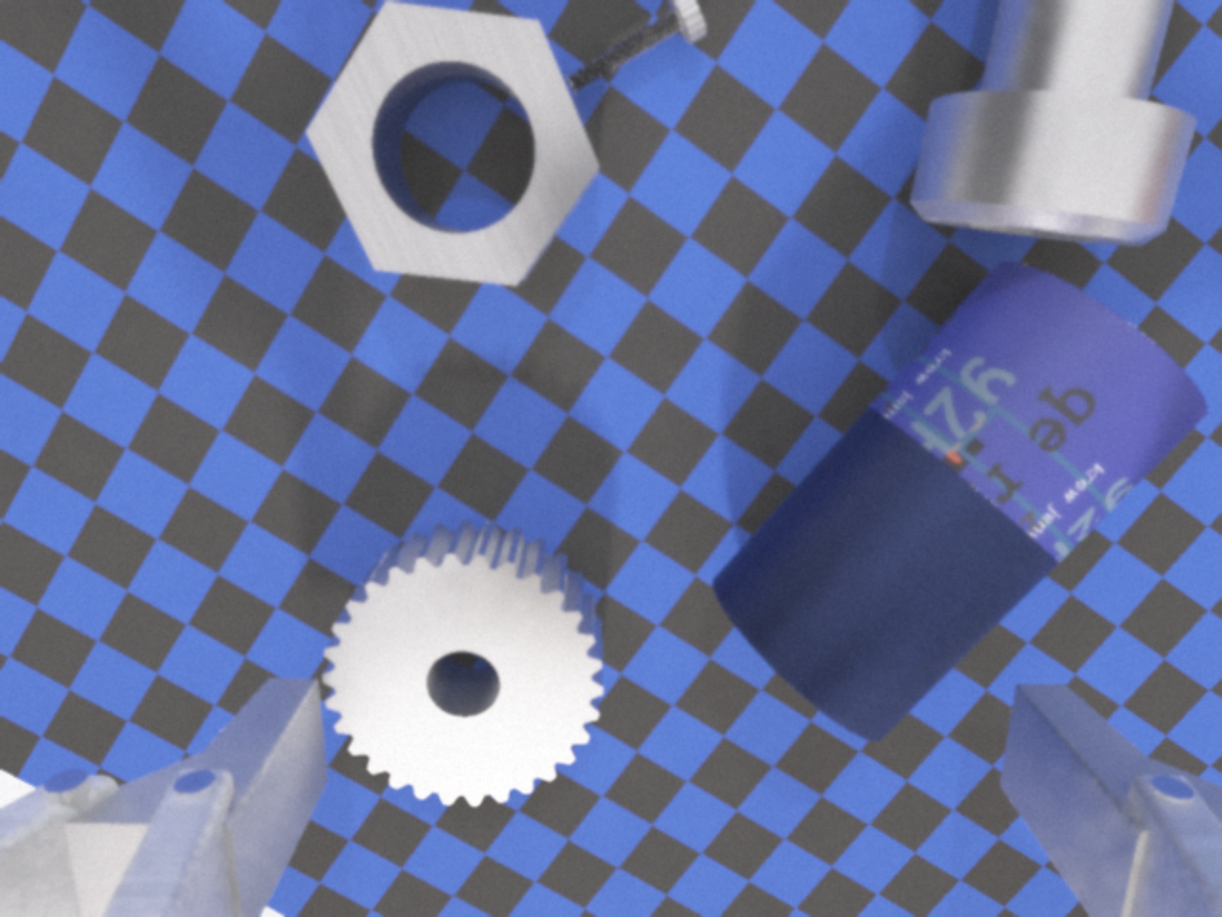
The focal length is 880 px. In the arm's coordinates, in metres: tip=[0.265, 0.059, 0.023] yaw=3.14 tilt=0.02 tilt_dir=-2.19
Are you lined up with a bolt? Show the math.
Bolt: pixel (644, 41)
Spot straight below the gripper: (659, 681)
Error right in the picture ~ -0.004 m
Error up in the picture ~ 0.100 m
Picture right, in the arm's axes = (cos(yaw), sin(yaw)) = (cos(3.14), sin(3.14)) = (-1.000, 0.002)
Picture up, in the arm's axes = (-sin(yaw), cos(yaw)) = (-0.002, -1.000)
Move = error right * picture right + error up * picture up = -0.004 * (-1.000, 0.002) + 0.100 * (-0.002, -1.000) = (0.004, -0.100) m
Target = tip + move = (0.265, 0.059) + (0.004, -0.100) = (0.269, -0.041) m
Length of the move = sqrt(0.004**2 + (-0.100)**2) = 0.100 m
Lined up (within 0.02 m)? 0.100 >= 0.02, so no
